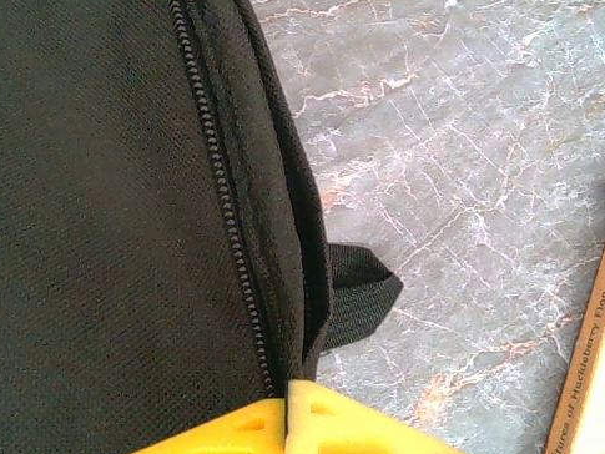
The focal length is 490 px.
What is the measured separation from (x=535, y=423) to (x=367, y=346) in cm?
8.2

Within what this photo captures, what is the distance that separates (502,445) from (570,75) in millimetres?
167

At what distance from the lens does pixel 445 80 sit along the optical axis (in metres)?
0.22

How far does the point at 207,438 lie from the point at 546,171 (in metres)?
0.20

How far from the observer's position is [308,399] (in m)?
0.08

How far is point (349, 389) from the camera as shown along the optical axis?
0.706ft

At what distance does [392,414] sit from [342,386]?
0.03m

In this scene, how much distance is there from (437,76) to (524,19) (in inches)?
1.86

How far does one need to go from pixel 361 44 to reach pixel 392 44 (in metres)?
0.01

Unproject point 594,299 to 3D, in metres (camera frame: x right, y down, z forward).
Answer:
(0.126, 0.032, 0.216)

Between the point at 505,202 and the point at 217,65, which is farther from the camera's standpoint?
the point at 505,202

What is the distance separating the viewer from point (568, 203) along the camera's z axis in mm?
221

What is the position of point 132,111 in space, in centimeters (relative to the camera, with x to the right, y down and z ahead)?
(-5.6, -3.8, 16.0)

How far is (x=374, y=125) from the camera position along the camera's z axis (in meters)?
0.22

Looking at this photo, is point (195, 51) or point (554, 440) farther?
point (554, 440)

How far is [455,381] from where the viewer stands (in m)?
0.22

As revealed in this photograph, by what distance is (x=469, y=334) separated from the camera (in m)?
0.22

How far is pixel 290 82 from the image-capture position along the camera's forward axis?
0.21 meters

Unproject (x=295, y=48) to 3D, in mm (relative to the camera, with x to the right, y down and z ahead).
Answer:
(-3, -79, 216)

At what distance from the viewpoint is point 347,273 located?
210mm

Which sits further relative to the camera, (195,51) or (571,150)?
(571,150)
